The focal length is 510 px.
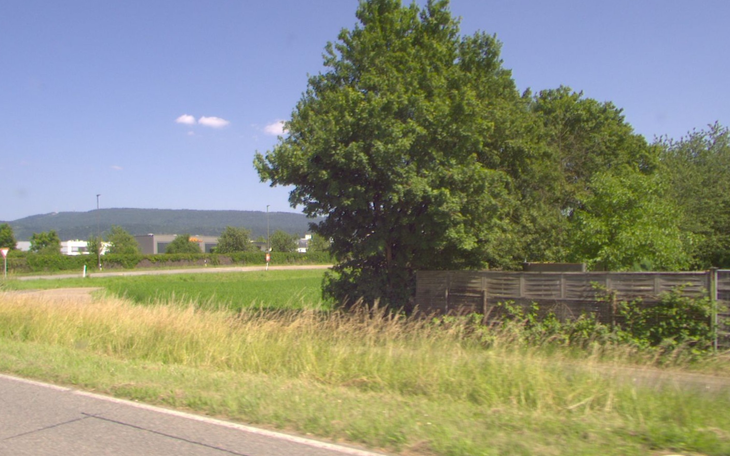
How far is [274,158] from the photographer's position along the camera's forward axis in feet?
41.6

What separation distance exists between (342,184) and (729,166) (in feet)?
145

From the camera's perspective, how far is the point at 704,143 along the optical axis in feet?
158

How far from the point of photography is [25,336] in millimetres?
10976

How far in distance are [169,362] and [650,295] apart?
10650 millimetres

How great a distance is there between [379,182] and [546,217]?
9039 mm

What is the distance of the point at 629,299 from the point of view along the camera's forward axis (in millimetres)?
12300

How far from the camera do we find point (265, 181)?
12816 mm

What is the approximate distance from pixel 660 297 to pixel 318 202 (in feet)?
27.1

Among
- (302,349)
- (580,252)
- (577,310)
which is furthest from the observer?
(580,252)

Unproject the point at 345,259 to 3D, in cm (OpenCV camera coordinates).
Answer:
(-60, 94, 1547)

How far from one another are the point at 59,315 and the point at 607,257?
16.8m

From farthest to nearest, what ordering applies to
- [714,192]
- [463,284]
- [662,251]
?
[714,192] → [662,251] → [463,284]

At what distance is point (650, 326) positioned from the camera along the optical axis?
39.4 feet

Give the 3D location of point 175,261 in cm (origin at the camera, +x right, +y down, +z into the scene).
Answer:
(-2947, 498, 7749)

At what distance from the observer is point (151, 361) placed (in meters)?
8.57

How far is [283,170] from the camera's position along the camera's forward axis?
1272 centimetres

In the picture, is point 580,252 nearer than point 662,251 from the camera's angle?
No

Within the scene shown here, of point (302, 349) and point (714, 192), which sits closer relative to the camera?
point (302, 349)

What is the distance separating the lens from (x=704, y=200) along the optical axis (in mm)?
40682

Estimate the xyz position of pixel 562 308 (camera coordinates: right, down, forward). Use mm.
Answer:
(4946, 1954, 13000)

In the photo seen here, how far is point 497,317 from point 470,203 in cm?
314

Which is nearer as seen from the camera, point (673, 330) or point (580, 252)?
point (673, 330)
